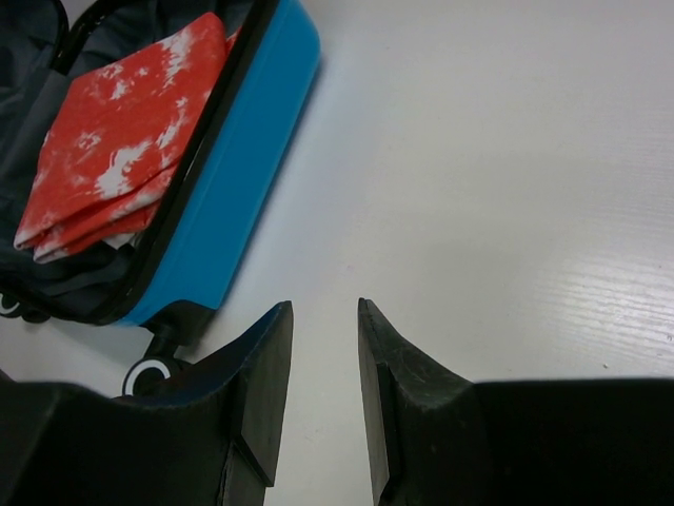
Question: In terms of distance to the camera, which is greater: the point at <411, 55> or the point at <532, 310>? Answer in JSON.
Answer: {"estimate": "point at <411, 55>"}

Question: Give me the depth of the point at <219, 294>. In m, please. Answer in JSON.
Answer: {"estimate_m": 0.40}

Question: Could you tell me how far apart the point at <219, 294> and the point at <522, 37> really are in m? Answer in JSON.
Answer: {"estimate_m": 0.37}

